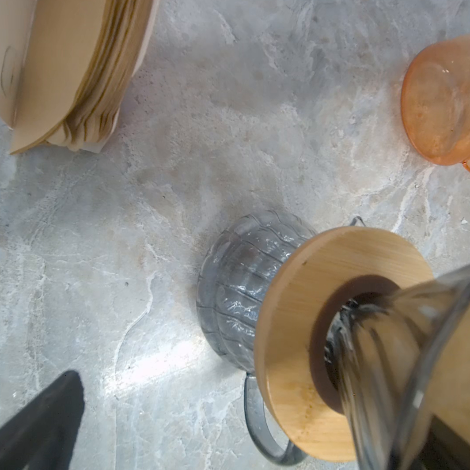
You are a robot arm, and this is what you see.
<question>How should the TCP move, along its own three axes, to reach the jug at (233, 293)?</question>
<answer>0.5 centimetres right, then 3.3 centimetres down, then 8.1 centimetres forward</answer>
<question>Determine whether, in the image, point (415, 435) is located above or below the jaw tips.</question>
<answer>below</answer>
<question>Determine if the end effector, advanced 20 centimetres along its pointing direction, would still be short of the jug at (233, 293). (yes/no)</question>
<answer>no</answer>
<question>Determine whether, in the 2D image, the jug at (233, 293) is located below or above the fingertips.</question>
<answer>above</answer>
